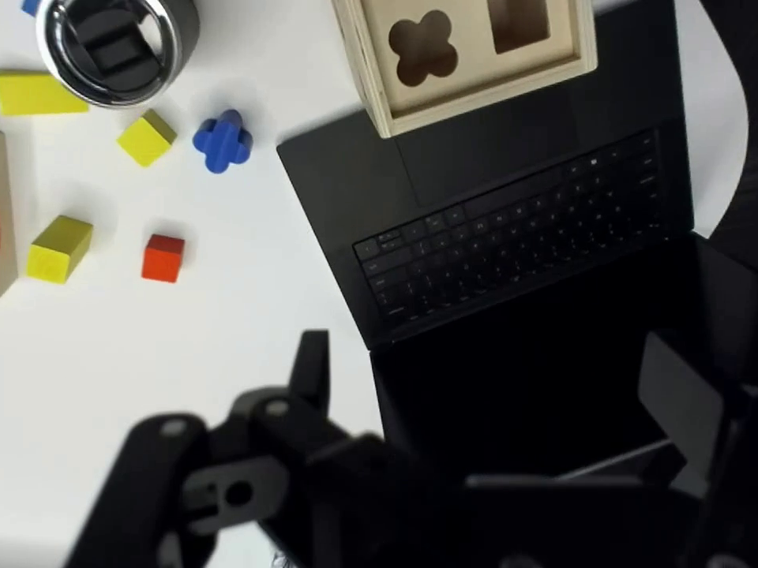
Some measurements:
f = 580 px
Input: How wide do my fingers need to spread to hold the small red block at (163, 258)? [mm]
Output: I'd put it at 32mm.
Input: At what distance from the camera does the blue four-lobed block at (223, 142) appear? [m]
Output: It's 0.433m away.
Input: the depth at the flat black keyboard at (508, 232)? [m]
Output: 0.547m from the camera.
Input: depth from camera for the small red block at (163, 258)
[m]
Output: It's 0.496m away.
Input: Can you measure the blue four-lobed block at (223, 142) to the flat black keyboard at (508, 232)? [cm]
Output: About 27.2cm apart.
